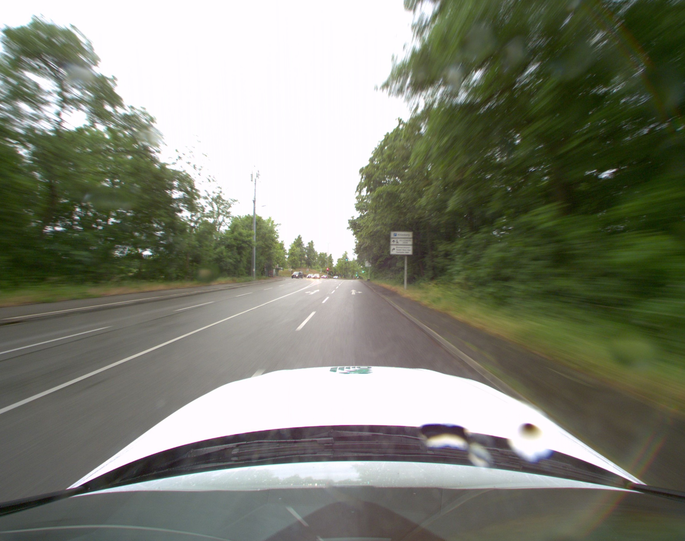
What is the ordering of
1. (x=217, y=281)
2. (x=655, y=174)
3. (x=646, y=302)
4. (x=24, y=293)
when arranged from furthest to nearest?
1. (x=217, y=281)
2. (x=24, y=293)
3. (x=655, y=174)
4. (x=646, y=302)

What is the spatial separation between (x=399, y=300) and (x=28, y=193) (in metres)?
17.8

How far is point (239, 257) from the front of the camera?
34.1 m

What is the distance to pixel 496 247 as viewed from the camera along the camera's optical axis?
689 centimetres

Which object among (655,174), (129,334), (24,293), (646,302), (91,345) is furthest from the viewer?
(24,293)

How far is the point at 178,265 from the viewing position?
26631 millimetres

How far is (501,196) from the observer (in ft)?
25.3

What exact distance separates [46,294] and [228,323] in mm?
10711

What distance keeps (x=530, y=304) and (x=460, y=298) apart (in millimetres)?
4210

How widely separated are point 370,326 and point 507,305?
3871 millimetres

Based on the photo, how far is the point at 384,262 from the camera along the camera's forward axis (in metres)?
37.9

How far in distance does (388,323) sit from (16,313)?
12.7 metres

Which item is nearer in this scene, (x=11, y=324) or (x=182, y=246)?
(x=11, y=324)

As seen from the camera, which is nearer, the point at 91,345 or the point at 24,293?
the point at 91,345

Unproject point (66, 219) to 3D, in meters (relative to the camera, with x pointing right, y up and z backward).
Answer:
(-20.02, 3.47, -18.27)

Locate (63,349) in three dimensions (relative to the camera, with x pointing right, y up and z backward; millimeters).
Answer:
(-5785, -1617, -5217)

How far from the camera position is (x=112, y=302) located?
1206cm

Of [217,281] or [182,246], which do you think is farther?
[217,281]

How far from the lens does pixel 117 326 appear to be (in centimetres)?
746

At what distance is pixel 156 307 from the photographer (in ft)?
36.9

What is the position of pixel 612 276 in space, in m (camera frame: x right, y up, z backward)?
(4.63, -0.13, -4.46)

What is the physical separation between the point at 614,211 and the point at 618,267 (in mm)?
999

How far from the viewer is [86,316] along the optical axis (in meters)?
9.21
